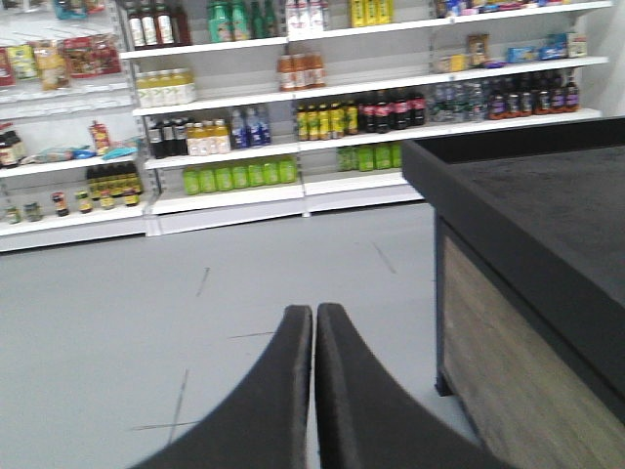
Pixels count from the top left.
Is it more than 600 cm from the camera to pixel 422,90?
no
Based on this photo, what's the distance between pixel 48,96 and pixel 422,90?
about 222.7 cm
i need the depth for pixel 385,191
about 284.7 cm
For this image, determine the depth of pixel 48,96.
about 284.0 cm
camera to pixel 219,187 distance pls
about 294.5 cm
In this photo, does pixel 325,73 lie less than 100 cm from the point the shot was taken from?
no
